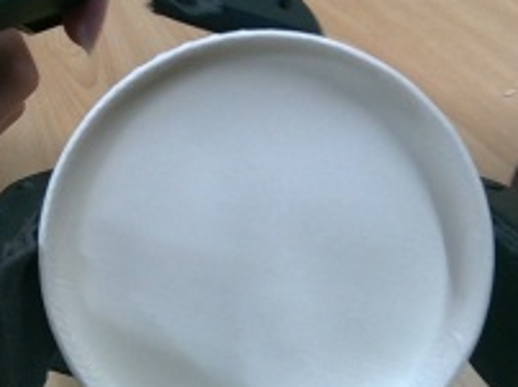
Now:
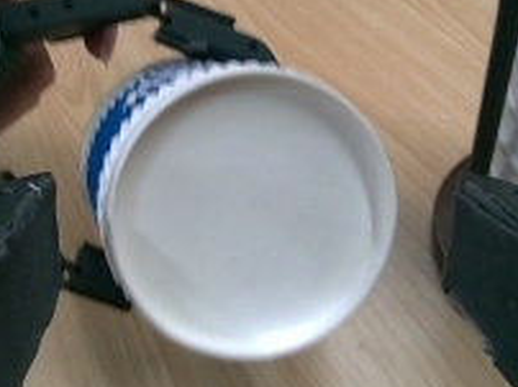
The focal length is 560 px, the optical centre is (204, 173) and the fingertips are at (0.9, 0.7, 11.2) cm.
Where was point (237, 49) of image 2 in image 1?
[262, 10]
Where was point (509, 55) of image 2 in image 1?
out of view
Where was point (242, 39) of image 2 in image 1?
out of view
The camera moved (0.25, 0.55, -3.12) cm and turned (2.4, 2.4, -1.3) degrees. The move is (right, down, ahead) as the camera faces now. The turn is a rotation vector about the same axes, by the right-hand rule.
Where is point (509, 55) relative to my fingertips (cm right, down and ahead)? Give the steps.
In image 1: out of view, so can't triangulate
Estimated depth ≈ 14.5 cm
Right of the camera = (x - centre x) · depth / focal length = (509 - 204) · 14.5 / 560 = 7.9 cm
Down from the camera = (y - centre y) · depth / focal length = (55 - 173) · 14.5 / 560 = -3.1 cm
Offset = (right, down, depth) - fingertips = (7.9, -3.1, 14.5) - (0.9, 0.7, 11.2) = (7.0, -3.8, 3.3) cm
Would the fingertips close on that exact spot? no
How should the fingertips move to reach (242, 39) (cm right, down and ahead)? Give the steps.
In image 1: out of view, so can't triangulate
Estimated depth ≈ 17.4 cm
Right of the camera = (x - centre x) · depth / focal length = (242 - 204) · 17.4 / 560 = 1.2 cm
Down from the camera = (y - centre y) · depth / focal length = (39 - 173) · 17.4 / 560 = -4.2 cm
Offset = (right, down, depth) - fingertips = (1.2, -4.2, 17.4) - (0.9, 0.7, 11.2) = (0.3, -4.9, 6.2) cm
Would the fingertips close on that exact spot? no
